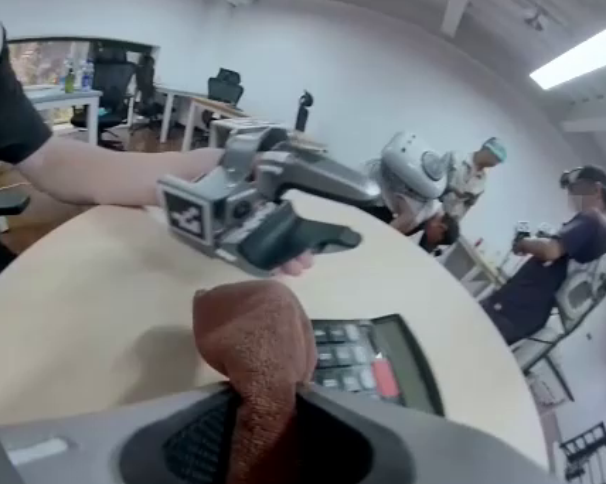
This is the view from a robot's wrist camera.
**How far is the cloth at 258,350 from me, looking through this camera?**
8.1 cm

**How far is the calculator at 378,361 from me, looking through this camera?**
16.8 cm

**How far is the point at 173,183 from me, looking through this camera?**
15.2 cm

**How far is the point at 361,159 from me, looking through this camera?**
297.6 cm

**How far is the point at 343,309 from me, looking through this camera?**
25.4 cm

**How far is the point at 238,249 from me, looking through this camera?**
19.1 cm

